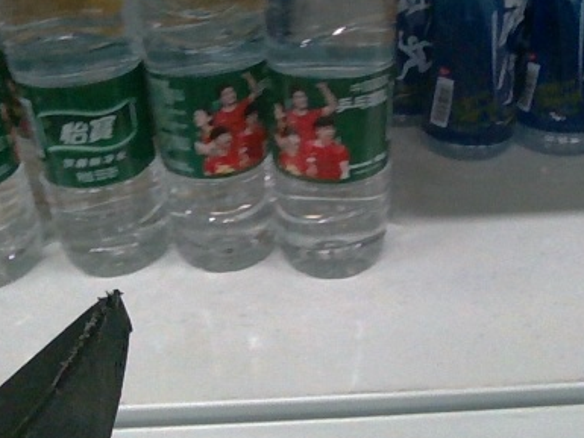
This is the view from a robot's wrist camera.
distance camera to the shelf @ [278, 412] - 27.1 cm
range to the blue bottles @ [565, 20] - 39.7 cm
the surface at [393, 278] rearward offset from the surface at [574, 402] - 6.7 cm
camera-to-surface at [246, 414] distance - 27.2 cm
